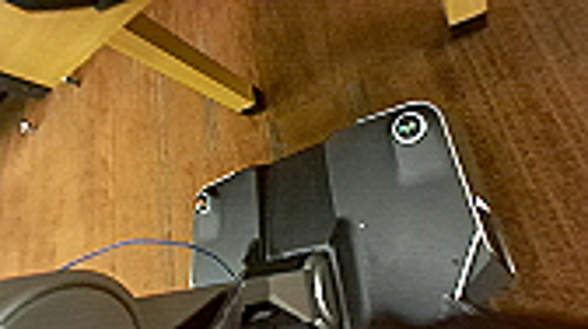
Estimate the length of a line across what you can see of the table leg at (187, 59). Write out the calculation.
Actual size: about 8.5 cm
Endpoints: (178, 77), (193, 49)
Apparent size = sqrt((193 - 178)^2 + (77 - 49)^2) = 32 px
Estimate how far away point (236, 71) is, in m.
1.25
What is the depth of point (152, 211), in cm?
142.9
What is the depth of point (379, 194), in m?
0.55
